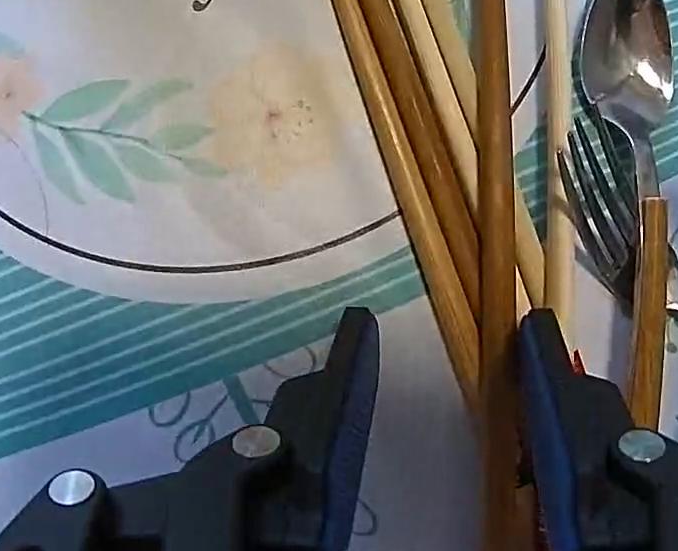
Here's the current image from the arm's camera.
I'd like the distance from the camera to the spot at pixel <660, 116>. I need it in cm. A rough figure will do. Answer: around 13cm
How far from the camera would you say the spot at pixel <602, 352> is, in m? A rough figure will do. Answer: around 0.14m
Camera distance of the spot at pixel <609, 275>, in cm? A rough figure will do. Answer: around 14cm
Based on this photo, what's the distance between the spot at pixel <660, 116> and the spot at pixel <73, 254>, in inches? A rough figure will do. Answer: around 6in
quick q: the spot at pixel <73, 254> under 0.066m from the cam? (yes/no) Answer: no
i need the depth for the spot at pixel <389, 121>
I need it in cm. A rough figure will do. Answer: around 13cm
